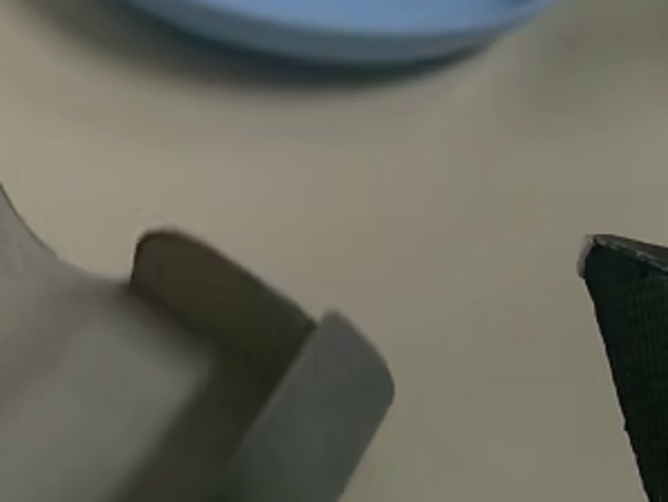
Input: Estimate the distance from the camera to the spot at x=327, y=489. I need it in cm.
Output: 15.7 centimetres.
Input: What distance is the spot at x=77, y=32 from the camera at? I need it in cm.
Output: 23.4 centimetres.
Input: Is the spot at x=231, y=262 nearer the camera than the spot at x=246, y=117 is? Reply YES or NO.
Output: YES.
